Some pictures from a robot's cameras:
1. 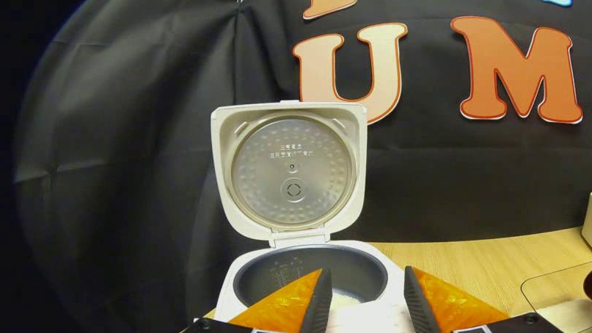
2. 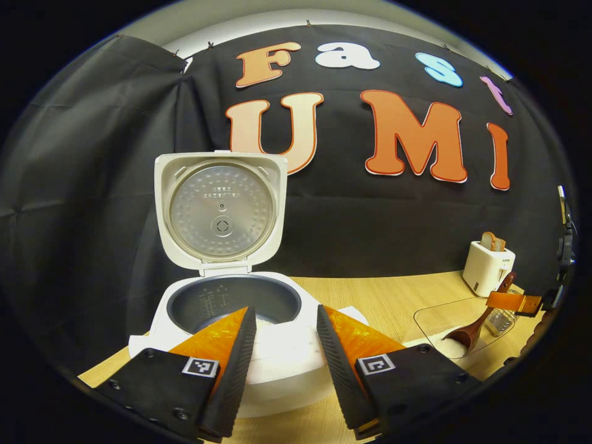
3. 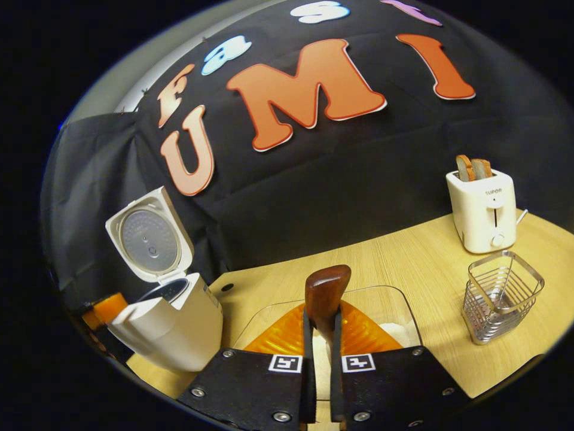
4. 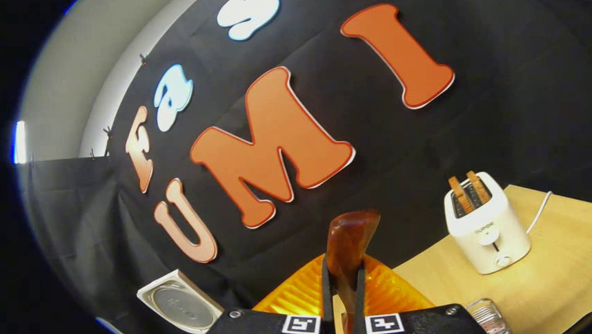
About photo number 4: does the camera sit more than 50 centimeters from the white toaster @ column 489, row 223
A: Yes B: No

B

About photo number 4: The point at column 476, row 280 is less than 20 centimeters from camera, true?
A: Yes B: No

B

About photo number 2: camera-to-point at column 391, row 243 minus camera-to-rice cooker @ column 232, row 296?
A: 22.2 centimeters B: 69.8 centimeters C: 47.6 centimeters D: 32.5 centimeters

A

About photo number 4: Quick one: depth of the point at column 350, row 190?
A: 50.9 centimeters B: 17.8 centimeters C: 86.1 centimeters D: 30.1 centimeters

A

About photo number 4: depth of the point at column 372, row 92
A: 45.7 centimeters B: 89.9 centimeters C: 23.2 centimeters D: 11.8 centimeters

A

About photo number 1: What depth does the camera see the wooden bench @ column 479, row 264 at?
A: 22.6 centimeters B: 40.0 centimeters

B

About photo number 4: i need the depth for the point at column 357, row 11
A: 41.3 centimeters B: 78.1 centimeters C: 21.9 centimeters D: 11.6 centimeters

A

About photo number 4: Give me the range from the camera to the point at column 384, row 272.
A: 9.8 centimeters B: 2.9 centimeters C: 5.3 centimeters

A

